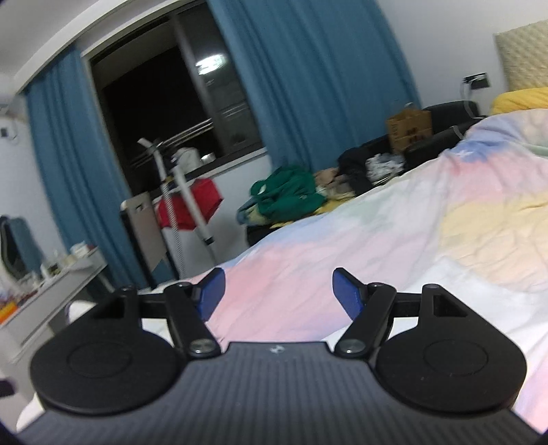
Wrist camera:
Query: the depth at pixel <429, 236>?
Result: approximately 0.42 m
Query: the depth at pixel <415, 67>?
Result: approximately 1.56 m
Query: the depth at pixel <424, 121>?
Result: approximately 1.43 m
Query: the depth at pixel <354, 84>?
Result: approximately 1.63 m
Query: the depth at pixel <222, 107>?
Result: approximately 1.89 m
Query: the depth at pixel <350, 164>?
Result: approximately 1.39 m
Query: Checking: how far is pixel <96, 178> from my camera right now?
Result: approximately 1.75 m
